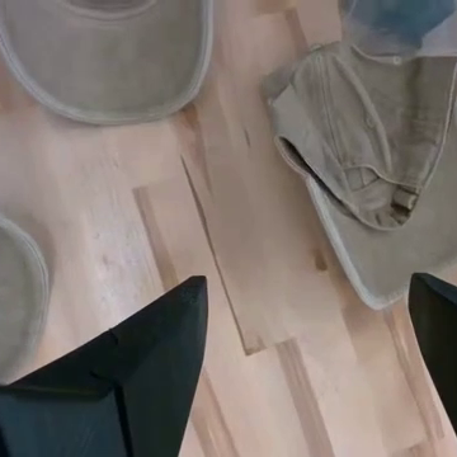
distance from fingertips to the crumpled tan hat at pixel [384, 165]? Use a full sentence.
The straight-line distance between the gripper tips and the crumpled tan hat at pixel [384, 165] is 27.1 cm.
